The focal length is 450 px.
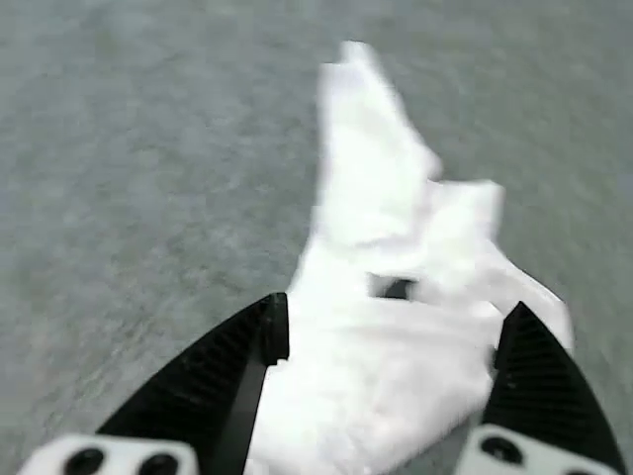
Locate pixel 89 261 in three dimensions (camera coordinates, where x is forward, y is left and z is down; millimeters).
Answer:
(258, 123, 17)

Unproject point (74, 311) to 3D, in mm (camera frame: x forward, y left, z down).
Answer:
(254, 129, 44)

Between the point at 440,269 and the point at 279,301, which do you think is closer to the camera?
the point at 279,301

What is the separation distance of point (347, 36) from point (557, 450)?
0.919 ft

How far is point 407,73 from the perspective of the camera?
0.994 ft

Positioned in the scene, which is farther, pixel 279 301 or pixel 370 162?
pixel 370 162

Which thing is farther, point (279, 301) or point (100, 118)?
point (100, 118)

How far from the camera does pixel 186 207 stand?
0.269m

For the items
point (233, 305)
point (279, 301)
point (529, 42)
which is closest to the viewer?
point (279, 301)

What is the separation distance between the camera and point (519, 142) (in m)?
0.309

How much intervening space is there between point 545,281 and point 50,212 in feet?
1.014

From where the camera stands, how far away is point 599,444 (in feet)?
0.247

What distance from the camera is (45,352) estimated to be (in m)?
0.250

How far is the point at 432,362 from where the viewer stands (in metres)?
0.261

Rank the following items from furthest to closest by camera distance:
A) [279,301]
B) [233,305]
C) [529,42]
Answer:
[529,42]
[233,305]
[279,301]

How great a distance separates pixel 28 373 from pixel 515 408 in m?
0.257

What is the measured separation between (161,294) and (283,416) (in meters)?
0.097

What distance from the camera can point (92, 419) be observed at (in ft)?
0.821

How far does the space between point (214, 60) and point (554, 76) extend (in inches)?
9.28

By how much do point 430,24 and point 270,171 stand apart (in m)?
0.153

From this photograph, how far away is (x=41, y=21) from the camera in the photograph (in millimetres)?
272

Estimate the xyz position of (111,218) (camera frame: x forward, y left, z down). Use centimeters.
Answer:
(26.2, 11.2, -0.8)

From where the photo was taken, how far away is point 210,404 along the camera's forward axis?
0.089 m
